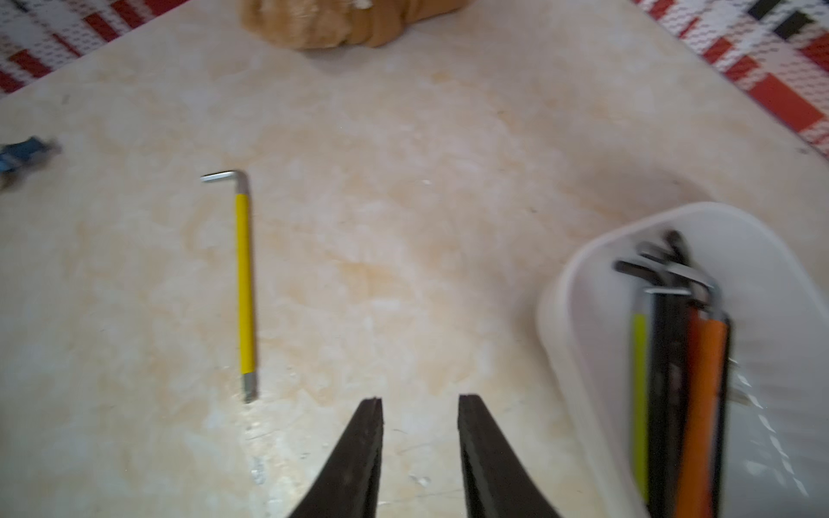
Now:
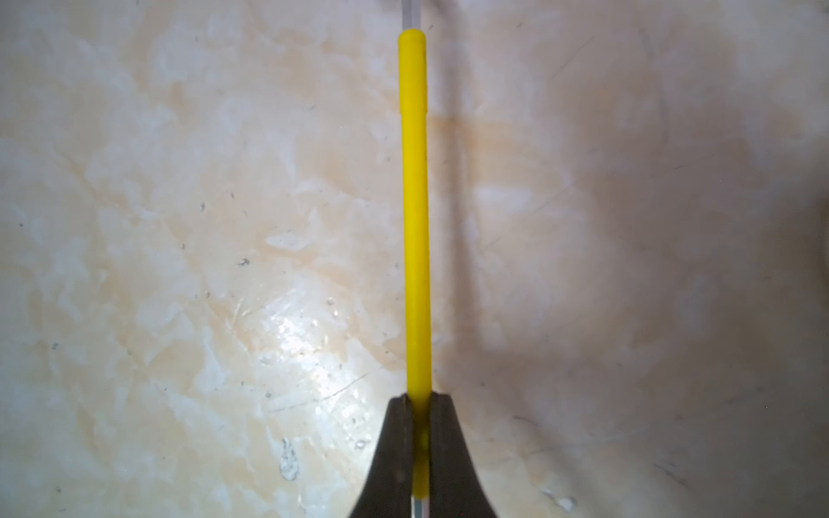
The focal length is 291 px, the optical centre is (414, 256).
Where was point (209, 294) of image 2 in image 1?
[217, 367]
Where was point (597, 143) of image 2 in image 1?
[433, 275]
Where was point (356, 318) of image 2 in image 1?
[304, 376]
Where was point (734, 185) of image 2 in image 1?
[500, 294]
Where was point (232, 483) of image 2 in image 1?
[220, 491]
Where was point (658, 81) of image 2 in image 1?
[460, 244]
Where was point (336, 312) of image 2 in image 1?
[293, 374]
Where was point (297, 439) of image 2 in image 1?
[264, 456]
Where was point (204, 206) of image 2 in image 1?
[219, 315]
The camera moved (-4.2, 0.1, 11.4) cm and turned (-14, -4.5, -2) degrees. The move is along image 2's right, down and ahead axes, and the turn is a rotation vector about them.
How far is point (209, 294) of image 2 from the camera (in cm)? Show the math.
In image 1: (217, 367)
Lens distortion: small
Corrected for the turn = (217, 367) rotated by (14, 4.5, 2) degrees = (256, 282)
Disparity in x = 256 − 209 = 47 px
Pixels from centre = 256 − 414 = -158 px
Depth = (focal length × move right − pixels from centre × move ahead) / disparity = (291 × (-4.2) − (-158) × 11.4) / 47 = (-1222.2 − (-1801.2)) / 47 = 579 / 47 = 12.3 cm
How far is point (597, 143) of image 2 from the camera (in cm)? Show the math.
In image 1: (433, 275)
Lens distortion: small
Corrected for the turn = (433, 275) rotated by (14, 4.5, 2) degrees = (457, 204)
Disparity in x = 457 − 597 = -140 px
Pixels from centre = 457 − 414 = 43 px
Depth = (focal length × move right − pixels from centre × move ahead) / disparity = (291 × (-4.2) − 43 × 11.4) / (-140) = (-1222.2 − 490.2) / (-140) = -1712.4 / (-140) = 12.2 cm
